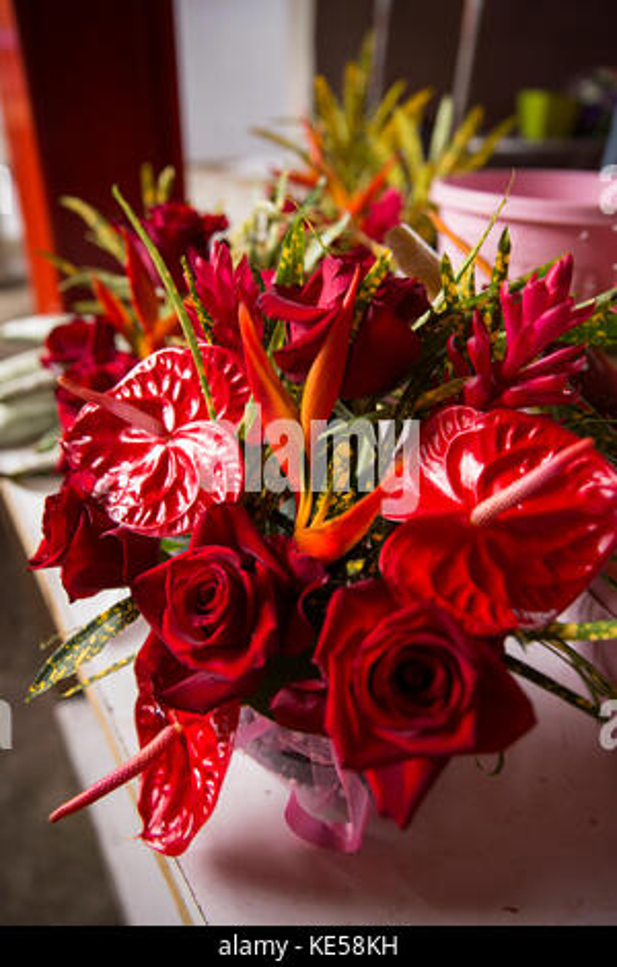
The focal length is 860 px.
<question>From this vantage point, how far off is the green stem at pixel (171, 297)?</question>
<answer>~0.497 meters</answer>
